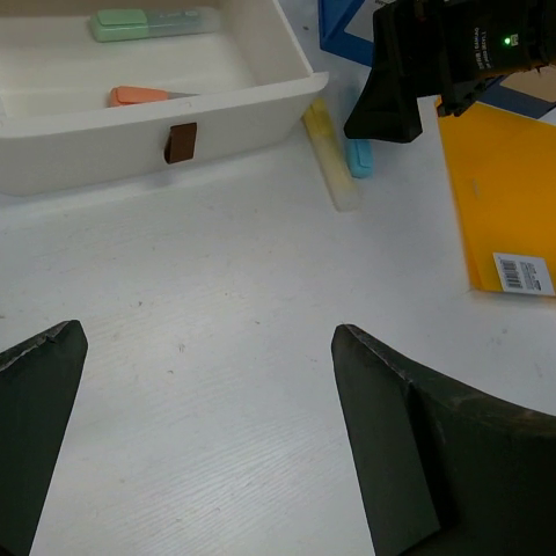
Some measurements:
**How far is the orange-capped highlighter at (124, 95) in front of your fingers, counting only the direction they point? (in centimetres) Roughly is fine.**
26 cm.

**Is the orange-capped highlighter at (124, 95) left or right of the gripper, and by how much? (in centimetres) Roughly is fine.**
7 cm to the left.

